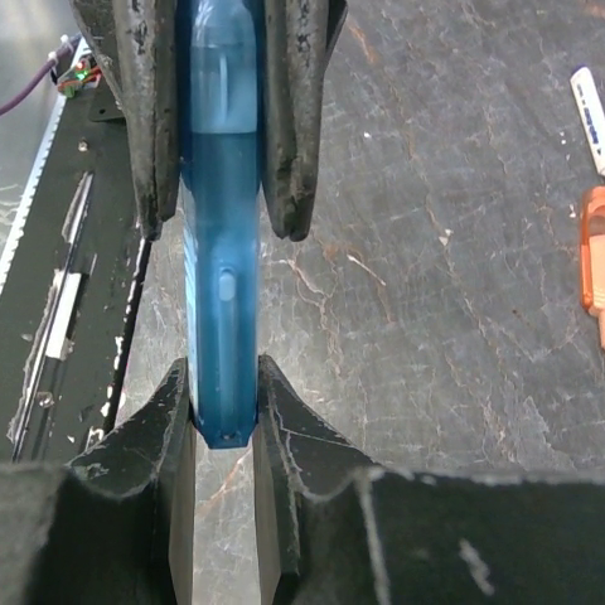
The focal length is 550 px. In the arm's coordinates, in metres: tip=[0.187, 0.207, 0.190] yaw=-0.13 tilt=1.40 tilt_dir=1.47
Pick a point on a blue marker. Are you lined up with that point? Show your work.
Blue marker: pixel (202, 69)
Going straight down, the gripper lands at: (301, 489)
Gap right in the image ≈ 0.017 m, ignoring height (the point only appears left of the landing spot because of the viewpoint)
Gap up in the image ≈ 0.009 m
Image right, in the arm's axes = (cos(yaw), sin(yaw)) = (cos(-0.13), sin(-0.13)) = (0.992, -0.130)
Image up, in the arm's axes = (-sin(yaw), cos(yaw)) = (0.130, 0.992)
Move = gap right · image right + gap up · image up = 0.017 · (0.992, -0.130) + 0.009 · (0.130, 0.992) = (0.018, 0.007) m
Target = tip + move = (0.187, 0.207) + (0.018, 0.007) = (0.205, 0.214) m
Distance to move = √(0.018² + 0.007²) = 0.019 m
Lined up (within 0.02 m)? 0.019 < 0.02, so yes
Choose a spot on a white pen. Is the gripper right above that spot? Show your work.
White pen: pixel (589, 103)
Going straight down, the gripper lands at: (301, 489)
Gap right in the image ≈ 0.213 m
Gap up in the image ≈ 0.238 m
Image right, in the arm's axes = (cos(yaw), sin(yaw)) = (cos(-0.13), sin(-0.13)) = (0.992, -0.130)
Image up, in the arm's axes = (-sin(yaw), cos(yaw)) = (0.130, 0.992)
Move = gap right · image right + gap up · image up = 0.213 · (0.992, -0.130) + 0.238 · (0.130, 0.992) = (0.242, 0.208) m
Target = tip + move = (0.187, 0.207) + (0.242, 0.208) = (0.429, 0.415) m
Distance to move = √(0.242² + 0.208²) = 0.319 m
Lined up (within 0.02 m)? 0.319 ≥ 0.02, so no
